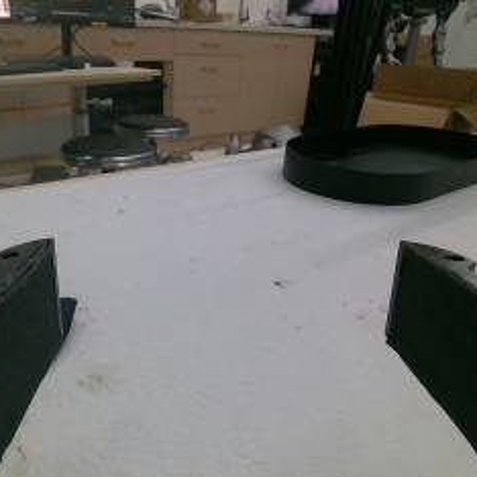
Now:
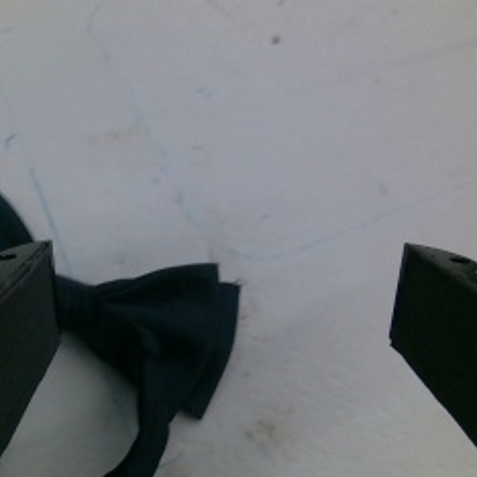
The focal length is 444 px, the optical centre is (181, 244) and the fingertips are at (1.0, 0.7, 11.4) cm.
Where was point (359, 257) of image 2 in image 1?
[176, 290]
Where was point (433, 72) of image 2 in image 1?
[227, 213]
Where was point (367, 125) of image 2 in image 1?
[182, 236]
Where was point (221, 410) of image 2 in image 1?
[58, 372]
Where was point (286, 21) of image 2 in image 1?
[127, 204]
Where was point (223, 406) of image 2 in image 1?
[60, 370]
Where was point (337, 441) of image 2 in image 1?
[155, 379]
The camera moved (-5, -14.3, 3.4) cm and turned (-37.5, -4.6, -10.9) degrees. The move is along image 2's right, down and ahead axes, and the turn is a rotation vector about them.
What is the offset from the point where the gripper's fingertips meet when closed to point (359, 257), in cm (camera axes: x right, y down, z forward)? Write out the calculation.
Match in image 1: (176, 290)
Lens distortion: small
Corrected for the turn = (176, 290) rotated by (37.5, 4.6, 10.9) degrees = (237, -26)
Disparity in y = -26 - 257 = -283 px
Pixels from centre = -26 - 244 = -270 px
Depth = (focal length * move down - pixels from centre * move ahead) / disparity = (444 * (-14.3) - (-270) * 3.4) / (-283) = (-6349.2 - (-918)) / (-283) = -5431.2 / (-283) = 19.2 cm
Right of the camera = (x - centre x) * depth / focal length = (359 - 181) * 19.2 / 444 = 7.7 cm
Down from the camera = (y - centre y) * depth / focal length = (257 - 244) * 19.2 / 444 = 0.6 cm
From the fingertips = (right, down, depth) - fingertips = (7.7, 0.6, 19.2) - (1.0, 0.7, 11.4) = (6.7, -0.1, 7.8) cm
Between the fingers? no
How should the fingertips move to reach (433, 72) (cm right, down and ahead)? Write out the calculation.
Match in image 1: (227, 213)
Lens distortion: small
Corrected for the turn = (227, 213) rotated by (37.5, 4.6, 10.9) degrees = (327, -131)
Disparity in y = -131 - 72 = -203 px
Pixels from centre = -131 - 244 = -375 px
Depth = (focal length * move down - pixels from centre * move ahead) / disparity = (444 * (-14.3) - (-375) * 3.4) / (-203) = (-6349.2 - (-1275)) / (-203) = -5074.2 / (-203) = 25.0 cm
Right of the camera: about 14.3 cm
Down from the camera: about -9.8 cm
From the fingertips = (right, down, depth) - fingertips = (14.3, -9.8, 25.0) - (1.0, 0.7, 11.4) = (13.3, -10.5, 13.6) cm
Between the fingers? no
